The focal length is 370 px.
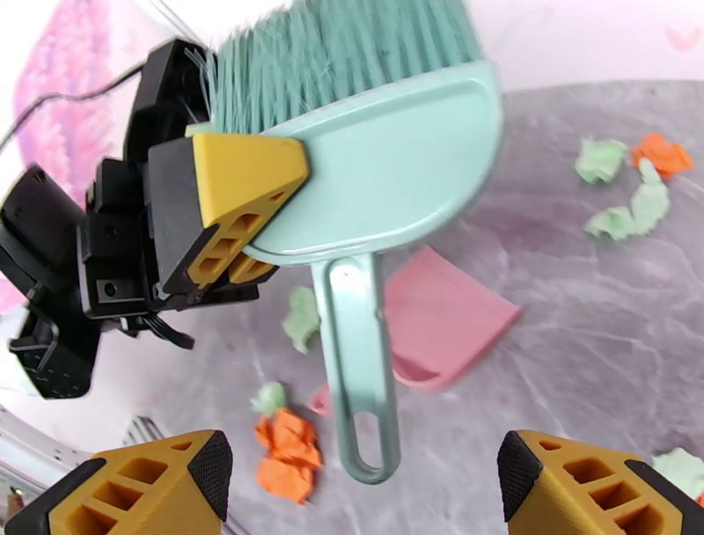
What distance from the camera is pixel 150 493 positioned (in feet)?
0.185

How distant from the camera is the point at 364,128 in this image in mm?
118

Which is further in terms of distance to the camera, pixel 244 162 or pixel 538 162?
pixel 538 162

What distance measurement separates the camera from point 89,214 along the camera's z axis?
0.392 feet

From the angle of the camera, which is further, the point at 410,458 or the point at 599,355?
the point at 410,458

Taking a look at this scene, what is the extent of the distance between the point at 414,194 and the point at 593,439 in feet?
0.806

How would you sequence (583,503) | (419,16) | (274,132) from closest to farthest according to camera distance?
(583,503) < (419,16) < (274,132)

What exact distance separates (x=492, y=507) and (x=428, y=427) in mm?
99

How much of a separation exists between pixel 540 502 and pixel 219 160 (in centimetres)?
13.4

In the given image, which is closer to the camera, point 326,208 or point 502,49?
point 326,208

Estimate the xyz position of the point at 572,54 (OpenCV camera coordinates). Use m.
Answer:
(0.312, -0.316, 0.407)

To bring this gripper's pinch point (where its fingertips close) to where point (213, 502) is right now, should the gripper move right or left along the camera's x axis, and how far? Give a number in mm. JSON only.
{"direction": "left", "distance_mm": 41}

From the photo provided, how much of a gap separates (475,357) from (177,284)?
26.9 cm

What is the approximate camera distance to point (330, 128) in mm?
122

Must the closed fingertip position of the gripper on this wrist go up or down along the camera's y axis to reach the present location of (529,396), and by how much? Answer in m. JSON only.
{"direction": "down", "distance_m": 0.057}

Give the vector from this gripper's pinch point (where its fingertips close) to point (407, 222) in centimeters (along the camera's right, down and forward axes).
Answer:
(1.1, -6.2, 1.8)

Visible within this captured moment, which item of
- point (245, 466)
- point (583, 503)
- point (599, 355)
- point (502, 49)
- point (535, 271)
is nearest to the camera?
point (583, 503)

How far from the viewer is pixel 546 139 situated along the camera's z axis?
16.59 inches

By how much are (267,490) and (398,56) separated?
42.4 centimetres

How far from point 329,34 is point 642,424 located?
314 mm

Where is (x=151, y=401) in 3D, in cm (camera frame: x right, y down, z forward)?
(-45.3, 28.7, 66.3)

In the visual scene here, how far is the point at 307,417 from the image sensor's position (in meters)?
0.390

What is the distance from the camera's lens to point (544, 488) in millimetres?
63

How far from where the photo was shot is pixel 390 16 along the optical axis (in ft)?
0.357

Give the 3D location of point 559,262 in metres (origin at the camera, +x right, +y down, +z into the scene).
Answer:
(0.190, -0.005, 0.321)

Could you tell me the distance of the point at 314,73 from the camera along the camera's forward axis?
0.409ft

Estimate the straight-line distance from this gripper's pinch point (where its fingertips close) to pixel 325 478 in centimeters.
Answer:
29.2
